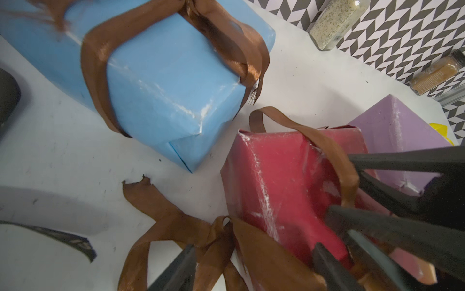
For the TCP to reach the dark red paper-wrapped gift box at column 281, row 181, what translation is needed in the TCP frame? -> 1.1 inches to the right, 0.9 inches up, 1.1 inches forward
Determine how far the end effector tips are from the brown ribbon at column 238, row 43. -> 4.7 inches
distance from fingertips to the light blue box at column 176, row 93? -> 3.6 inches
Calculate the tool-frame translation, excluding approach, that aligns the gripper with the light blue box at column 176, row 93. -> 1.5 inches to the left, 2.9 inches up
